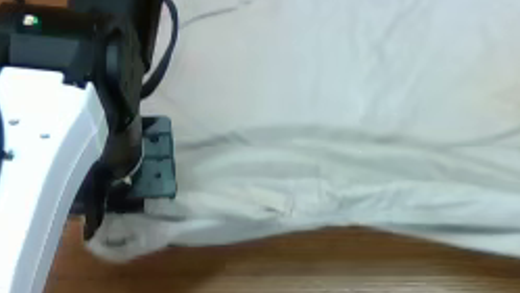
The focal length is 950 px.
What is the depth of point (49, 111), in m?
0.510
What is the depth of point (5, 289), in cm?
45.6
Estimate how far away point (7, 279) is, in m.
0.459
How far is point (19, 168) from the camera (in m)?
0.491
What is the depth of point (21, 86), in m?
0.520
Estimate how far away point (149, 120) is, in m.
0.731
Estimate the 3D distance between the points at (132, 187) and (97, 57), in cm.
19.1
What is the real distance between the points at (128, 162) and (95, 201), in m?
0.056
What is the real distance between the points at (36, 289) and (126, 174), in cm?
20.3
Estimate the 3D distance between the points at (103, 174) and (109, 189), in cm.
3.0
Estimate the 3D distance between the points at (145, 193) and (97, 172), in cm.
5.4
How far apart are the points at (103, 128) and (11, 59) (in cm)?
6.2
